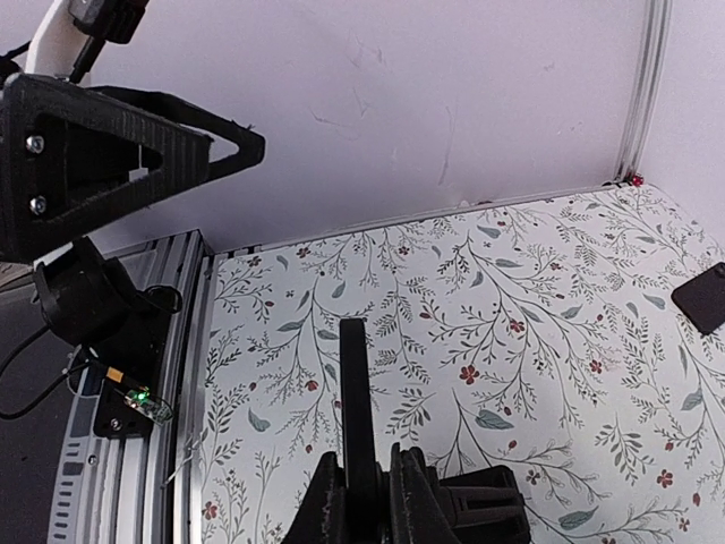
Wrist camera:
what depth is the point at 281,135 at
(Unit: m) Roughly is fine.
about 0.47 m
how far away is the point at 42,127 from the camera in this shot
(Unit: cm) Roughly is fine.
about 9 cm
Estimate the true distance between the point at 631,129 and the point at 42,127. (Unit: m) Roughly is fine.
about 0.73 m
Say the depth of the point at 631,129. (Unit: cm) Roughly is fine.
about 52 cm
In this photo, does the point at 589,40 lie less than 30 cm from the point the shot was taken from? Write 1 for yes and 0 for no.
0
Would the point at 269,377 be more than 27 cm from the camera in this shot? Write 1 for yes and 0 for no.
1
